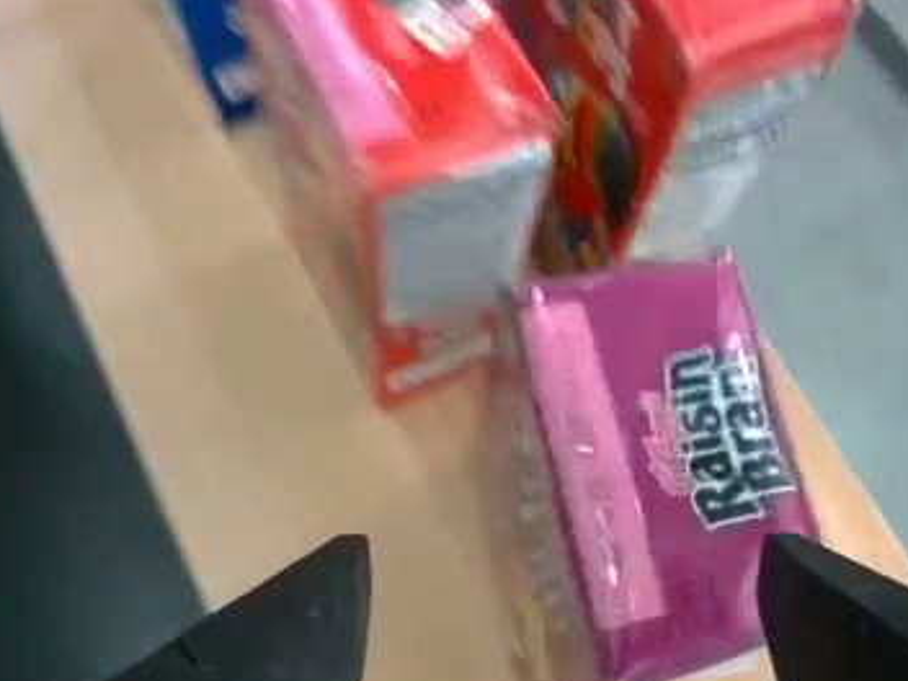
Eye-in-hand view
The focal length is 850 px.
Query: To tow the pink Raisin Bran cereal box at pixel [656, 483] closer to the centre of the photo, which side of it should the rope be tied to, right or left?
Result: left
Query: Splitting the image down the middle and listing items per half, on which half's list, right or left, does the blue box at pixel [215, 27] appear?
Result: left
